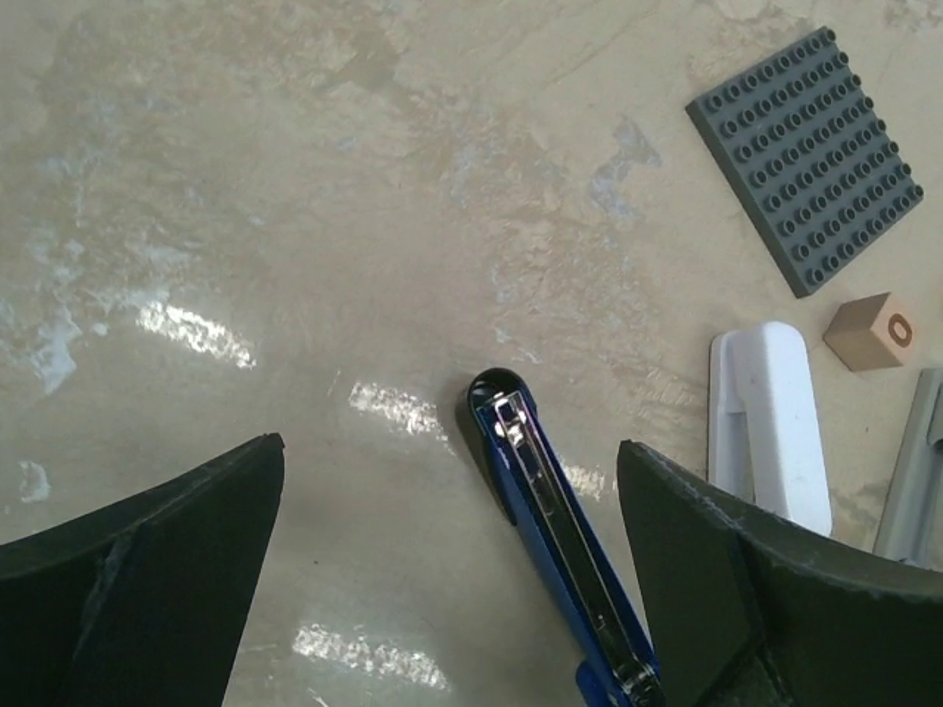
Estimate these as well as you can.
<question>Is the blue stapler at (616,673) leftwards compared to the claw? Return a boolean.</question>
<answer>False</answer>
